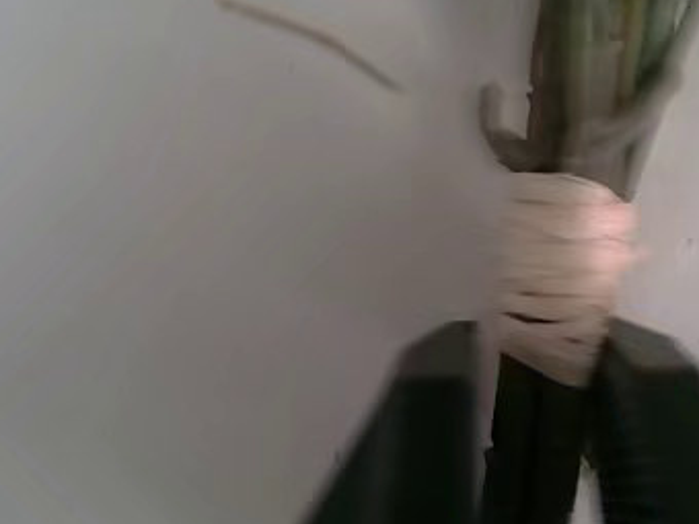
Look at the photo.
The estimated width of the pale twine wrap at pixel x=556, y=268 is 13 mm.
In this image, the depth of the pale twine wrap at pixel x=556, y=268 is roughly 87 mm.
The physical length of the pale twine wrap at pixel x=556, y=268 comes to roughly 21 mm.
